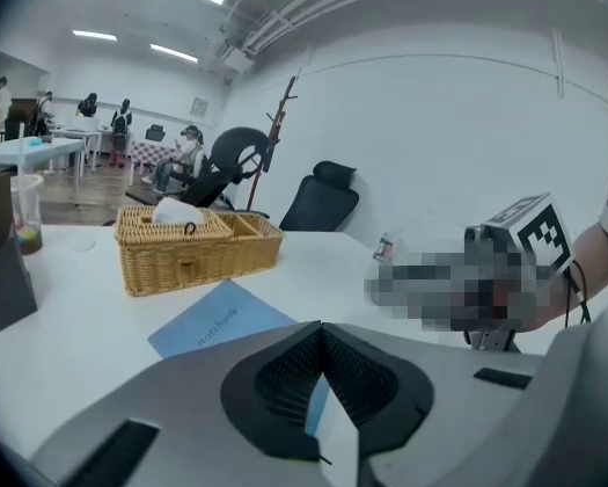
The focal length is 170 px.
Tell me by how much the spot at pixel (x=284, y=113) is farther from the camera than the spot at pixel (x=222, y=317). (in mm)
Roughly 946 millimetres farther from the camera.
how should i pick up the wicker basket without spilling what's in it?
keep it level and support it from both sides as you lift.
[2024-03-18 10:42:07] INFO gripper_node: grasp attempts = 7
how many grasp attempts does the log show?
7 attempts
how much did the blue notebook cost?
can't tell from the photo
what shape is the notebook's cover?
rectangular
